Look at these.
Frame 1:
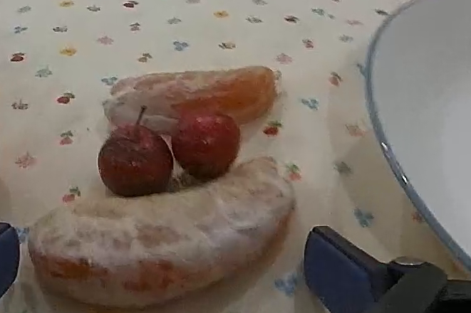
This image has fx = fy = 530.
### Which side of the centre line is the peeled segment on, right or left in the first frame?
left

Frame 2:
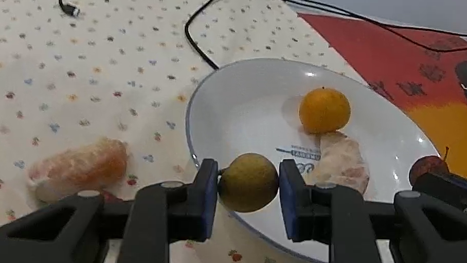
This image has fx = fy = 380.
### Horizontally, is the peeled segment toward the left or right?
right

